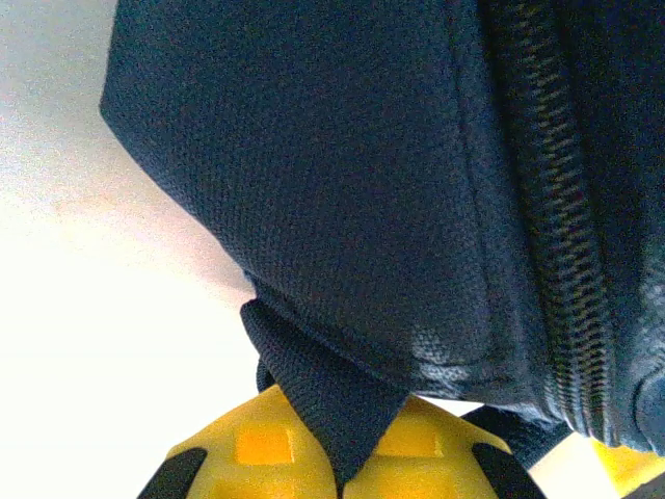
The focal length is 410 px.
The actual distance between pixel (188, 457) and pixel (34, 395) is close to 103 mm.
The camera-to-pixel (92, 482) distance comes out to 159 mm.
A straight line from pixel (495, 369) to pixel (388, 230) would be 29 mm long.
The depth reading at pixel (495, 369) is 68 mm.
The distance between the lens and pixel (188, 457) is 61 mm.
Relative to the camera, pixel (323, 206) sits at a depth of 67 mm.
